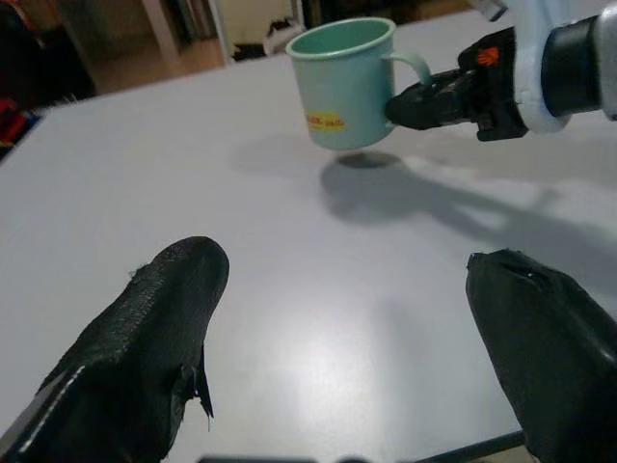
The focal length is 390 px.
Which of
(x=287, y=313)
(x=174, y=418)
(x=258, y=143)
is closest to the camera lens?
(x=174, y=418)

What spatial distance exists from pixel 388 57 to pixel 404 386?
22.4cm

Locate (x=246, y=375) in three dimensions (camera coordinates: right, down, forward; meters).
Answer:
(-0.035, 0.078, 0.215)

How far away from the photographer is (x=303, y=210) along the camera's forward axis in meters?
0.313

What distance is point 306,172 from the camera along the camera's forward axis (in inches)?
13.79

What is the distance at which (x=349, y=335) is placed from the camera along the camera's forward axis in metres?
0.223

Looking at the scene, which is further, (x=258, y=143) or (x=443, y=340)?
(x=258, y=143)

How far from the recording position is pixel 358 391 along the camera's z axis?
19.9 cm

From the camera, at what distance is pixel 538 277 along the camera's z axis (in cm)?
7.7

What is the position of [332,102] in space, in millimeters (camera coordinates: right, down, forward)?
(17, -100, 300)

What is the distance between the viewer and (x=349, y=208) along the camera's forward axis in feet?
0.997

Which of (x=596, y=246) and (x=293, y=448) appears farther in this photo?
(x=596, y=246)

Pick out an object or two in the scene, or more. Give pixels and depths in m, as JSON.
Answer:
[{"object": "mug", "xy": [342, 81], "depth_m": 0.287}]

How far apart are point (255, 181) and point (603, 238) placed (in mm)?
264

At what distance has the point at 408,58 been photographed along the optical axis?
0.914ft

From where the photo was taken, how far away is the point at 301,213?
1.018 feet

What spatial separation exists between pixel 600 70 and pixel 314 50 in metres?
0.217

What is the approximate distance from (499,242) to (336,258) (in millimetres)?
108
